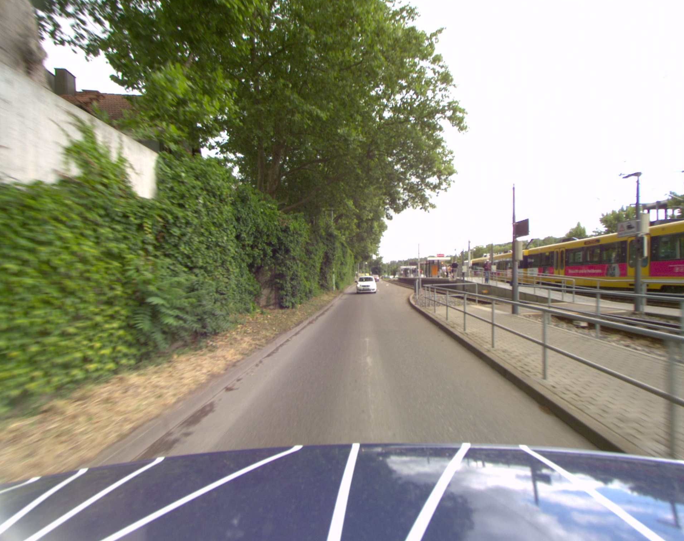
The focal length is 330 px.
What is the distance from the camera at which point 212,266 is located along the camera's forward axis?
6.70 metres

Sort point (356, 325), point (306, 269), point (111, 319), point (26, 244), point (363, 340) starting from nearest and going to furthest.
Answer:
point (26, 244)
point (111, 319)
point (363, 340)
point (356, 325)
point (306, 269)

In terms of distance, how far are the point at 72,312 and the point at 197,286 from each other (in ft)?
8.01

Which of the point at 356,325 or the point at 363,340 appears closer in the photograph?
the point at 363,340

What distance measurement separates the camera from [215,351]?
22.2 feet

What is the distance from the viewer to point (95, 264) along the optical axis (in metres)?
4.39

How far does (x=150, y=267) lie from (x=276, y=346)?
326 centimetres

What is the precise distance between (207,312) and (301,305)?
8.00 m

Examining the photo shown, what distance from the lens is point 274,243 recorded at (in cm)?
1184

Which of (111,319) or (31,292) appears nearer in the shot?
(31,292)

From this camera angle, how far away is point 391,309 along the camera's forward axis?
15.6 meters

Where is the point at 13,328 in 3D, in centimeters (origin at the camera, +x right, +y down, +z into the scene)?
(-313, 56, 326)

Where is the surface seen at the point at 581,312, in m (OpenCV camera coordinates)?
(8.30, 1.46, 10.84)

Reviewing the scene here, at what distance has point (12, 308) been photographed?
10.7 feet

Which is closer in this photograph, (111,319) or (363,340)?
(111,319)

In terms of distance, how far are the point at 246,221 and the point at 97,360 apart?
587 centimetres

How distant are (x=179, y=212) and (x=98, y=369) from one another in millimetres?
2778

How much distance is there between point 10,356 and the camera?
3257 millimetres

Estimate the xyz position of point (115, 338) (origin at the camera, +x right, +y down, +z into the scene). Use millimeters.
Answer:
(-2999, 903, 4466)

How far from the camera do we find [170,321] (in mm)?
5009

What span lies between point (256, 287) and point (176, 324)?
6.55m

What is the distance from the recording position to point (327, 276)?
24.5m

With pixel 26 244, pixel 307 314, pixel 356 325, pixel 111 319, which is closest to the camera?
pixel 26 244
